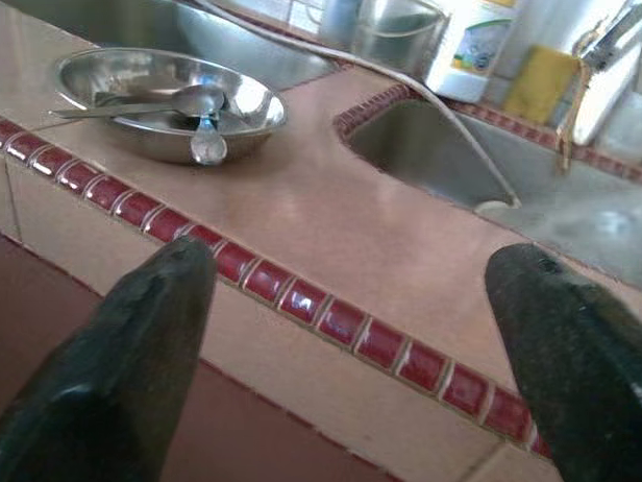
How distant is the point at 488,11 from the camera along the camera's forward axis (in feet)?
1.659

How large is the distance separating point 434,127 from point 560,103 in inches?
7.00

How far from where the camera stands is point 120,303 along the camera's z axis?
6.8cm

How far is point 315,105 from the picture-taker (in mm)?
402

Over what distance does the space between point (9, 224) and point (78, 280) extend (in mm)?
57

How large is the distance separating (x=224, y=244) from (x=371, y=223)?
0.096 meters

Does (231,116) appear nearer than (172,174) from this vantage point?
No

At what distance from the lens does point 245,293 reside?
197 mm

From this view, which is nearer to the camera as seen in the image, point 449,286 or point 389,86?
point 449,286

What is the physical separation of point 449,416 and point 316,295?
7.7cm

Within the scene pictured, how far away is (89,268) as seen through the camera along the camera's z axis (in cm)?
24.7

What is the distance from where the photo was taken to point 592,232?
1.651ft

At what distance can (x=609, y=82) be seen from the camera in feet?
1.688

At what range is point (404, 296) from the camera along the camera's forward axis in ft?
0.698

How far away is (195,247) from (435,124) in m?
0.552

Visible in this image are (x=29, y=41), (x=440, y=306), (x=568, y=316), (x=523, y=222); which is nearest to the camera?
(x=568, y=316)

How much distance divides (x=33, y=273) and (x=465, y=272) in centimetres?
27.1

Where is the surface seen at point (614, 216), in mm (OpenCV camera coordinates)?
(357, -30, 504)

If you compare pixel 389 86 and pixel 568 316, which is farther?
pixel 389 86

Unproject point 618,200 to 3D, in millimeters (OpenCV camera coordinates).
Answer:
(372, -50, 519)

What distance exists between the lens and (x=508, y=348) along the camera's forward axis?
0.090 meters

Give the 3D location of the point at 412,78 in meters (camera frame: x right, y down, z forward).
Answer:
(0.126, -0.224, 0.572)

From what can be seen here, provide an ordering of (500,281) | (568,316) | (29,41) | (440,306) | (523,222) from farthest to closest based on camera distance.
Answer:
(523,222) > (29,41) > (440,306) > (500,281) > (568,316)
